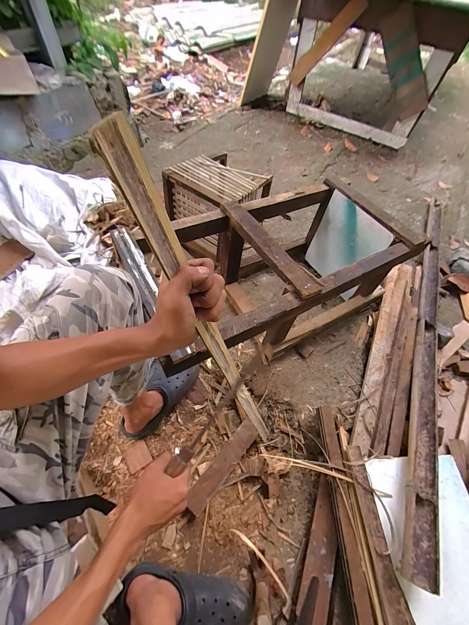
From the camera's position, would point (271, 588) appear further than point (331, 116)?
No

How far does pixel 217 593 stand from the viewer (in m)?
0.55

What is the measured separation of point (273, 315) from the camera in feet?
2.03

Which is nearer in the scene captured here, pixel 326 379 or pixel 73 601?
pixel 73 601

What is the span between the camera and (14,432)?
0.35 metres

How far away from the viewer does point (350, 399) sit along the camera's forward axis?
0.86m

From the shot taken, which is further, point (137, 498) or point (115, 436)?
point (115, 436)

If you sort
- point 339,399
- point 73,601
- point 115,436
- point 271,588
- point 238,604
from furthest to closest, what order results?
point 339,399 > point 115,436 > point 271,588 > point 238,604 > point 73,601

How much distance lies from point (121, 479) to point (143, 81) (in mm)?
2738

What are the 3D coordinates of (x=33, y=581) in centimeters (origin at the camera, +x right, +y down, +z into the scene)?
(-24.2, 32.4, 31.5)

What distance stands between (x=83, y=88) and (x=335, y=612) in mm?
2159

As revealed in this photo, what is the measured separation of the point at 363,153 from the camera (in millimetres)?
1965

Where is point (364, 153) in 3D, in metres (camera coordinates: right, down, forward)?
(0.979, -1.200, 1.972)

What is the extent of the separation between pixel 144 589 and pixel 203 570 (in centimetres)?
14.6

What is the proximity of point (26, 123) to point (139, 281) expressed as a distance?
1262 millimetres

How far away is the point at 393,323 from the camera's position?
0.98 metres

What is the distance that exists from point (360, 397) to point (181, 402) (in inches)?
22.74

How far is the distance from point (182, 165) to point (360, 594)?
1.37m

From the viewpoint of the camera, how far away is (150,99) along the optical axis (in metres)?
2.06

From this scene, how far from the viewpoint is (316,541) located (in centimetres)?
62.2

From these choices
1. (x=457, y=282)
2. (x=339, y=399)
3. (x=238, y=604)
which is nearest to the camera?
(x=238, y=604)

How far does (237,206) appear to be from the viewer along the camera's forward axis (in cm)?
82.3

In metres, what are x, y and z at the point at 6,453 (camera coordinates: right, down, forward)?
(-0.311, 0.192, 0.357)
